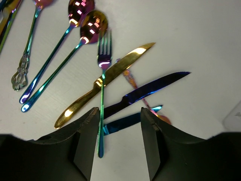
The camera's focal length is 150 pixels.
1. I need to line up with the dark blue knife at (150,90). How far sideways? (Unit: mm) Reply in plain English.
To be in line with the dark blue knife at (150,90), the fingertips should slide 52 mm to the right.
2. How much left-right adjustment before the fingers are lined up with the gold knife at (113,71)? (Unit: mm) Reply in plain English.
The lateral offset of the gold knife at (113,71) from the gripper fingertips is 11 mm to the left.
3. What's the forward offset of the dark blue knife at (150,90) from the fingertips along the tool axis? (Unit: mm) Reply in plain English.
Ignoring sideways offset, the dark blue knife at (150,90) is ahead of the fingertips along the approach axis by 78 mm.
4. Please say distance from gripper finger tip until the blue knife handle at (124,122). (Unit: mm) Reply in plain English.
From the fingertips, the distance to the blue knife handle at (124,122) comes to 114 mm.
